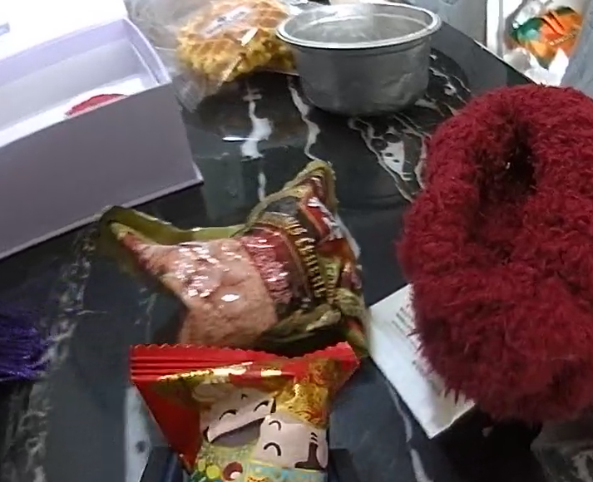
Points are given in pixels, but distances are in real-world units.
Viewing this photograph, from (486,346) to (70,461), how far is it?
131mm

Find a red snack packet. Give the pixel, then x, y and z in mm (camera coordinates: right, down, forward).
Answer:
[254, 464], at (-8, 44, 93)

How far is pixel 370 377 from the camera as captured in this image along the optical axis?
160 mm

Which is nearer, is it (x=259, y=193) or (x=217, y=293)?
(x=217, y=293)

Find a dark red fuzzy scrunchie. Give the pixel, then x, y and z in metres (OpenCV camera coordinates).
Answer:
[531,248], at (0.054, 0.000, 0.111)

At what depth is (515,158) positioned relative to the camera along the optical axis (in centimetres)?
14.2

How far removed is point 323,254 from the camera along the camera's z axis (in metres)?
0.158

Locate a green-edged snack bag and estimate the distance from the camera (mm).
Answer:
(254, 274), 144 mm

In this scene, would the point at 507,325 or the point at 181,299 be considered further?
the point at 181,299

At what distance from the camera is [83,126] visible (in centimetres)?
22.3

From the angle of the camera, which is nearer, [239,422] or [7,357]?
[239,422]

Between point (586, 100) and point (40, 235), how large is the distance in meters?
0.247

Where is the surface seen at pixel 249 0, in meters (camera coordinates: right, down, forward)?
(-0.032, -0.188, 0.367)

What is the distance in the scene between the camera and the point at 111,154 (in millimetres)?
237

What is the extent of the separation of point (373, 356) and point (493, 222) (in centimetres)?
6.3

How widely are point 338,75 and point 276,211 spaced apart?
0.138m

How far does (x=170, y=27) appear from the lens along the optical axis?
387 mm

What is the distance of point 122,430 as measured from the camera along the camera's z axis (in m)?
0.152

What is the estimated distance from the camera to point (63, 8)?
393 millimetres

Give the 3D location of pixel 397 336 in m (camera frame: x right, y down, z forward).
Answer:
(0.034, 0.031, 0.166)
